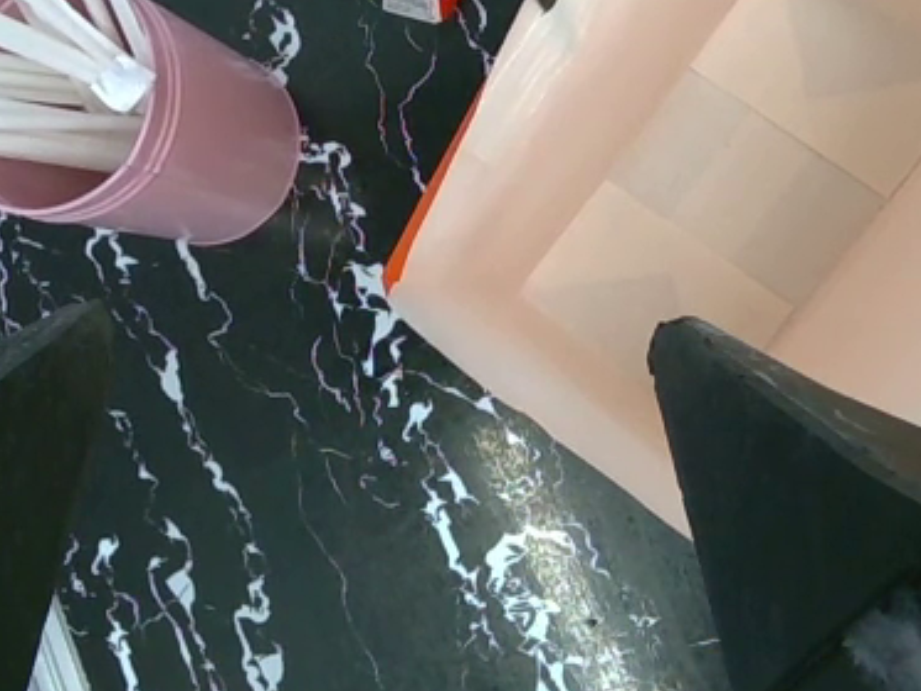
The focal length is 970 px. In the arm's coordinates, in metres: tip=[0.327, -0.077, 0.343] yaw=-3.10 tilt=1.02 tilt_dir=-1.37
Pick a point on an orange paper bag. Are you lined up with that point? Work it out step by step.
Orange paper bag: at (783, 102)
Going straight down, the gripper lands at: (466, 335)
Gap right in the image ≈ 0.108 m
Gap up in the image ≈ 0.111 m
Image right, in the arm's axes = (cos(yaw), sin(yaw)) = (cos(-3.10), sin(-3.10)) = (-0.999, -0.042)
Image up, in the arm's axes = (-sin(yaw), cos(yaw)) = (0.042, -0.999)
Move = gap right × image right + gap up × image up = 0.108 × (-0.999, -0.042) + 0.111 × (0.042, -0.999) = (-0.103, -0.115) m
Target = tip + move = (0.327, -0.077) + (-0.103, -0.115) = (0.224, -0.192) m
Distance to move = √((-0.103)² + (-0.115)²) = 0.154 m
Lined up (within 0.02 m)? 0.154 ≥ 0.02, so no
